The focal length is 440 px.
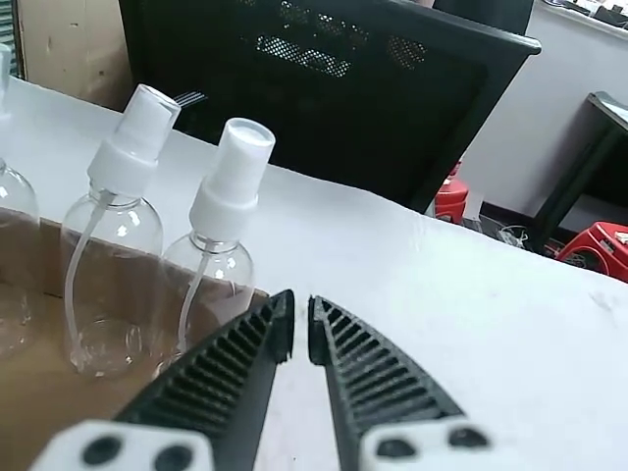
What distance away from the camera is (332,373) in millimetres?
105

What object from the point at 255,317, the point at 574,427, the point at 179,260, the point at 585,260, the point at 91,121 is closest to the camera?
the point at 255,317

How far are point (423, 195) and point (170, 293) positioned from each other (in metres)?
0.482

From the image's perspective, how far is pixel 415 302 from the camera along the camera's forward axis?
1.207 ft

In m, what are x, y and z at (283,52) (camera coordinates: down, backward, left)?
(-0.219, -0.531, 0.047)

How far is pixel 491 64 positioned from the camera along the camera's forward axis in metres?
0.475

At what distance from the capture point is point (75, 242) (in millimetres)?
200

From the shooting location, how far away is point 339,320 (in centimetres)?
12.3

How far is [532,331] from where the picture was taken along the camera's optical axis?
1.267 feet

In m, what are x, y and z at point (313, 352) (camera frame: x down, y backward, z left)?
(0.034, -0.128, 0.003)

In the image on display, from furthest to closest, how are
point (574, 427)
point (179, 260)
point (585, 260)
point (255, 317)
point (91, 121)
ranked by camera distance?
point (585, 260), point (91, 121), point (574, 427), point (179, 260), point (255, 317)

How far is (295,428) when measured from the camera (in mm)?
251

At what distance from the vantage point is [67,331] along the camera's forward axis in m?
0.232

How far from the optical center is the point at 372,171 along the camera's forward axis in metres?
0.616

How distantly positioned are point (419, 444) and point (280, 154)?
57.4 centimetres

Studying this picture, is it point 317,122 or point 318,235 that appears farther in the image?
point 317,122

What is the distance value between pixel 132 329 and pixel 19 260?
0.064 metres

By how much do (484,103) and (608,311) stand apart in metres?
0.257

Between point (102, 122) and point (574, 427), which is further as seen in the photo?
point (102, 122)

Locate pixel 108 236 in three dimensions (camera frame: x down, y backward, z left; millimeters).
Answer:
(1, -200, 97)

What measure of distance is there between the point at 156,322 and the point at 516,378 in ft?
0.860

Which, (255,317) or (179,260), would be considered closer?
(255,317)

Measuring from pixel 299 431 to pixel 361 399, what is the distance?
177 mm
